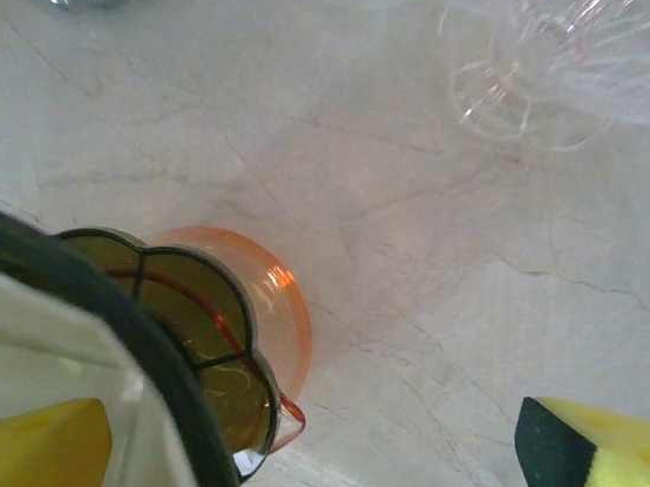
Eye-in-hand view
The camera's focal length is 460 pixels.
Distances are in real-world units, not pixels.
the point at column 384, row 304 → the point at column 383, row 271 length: 16 millimetres
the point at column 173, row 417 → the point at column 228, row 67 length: 199 millimetres
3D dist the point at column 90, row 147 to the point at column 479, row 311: 207 millimetres
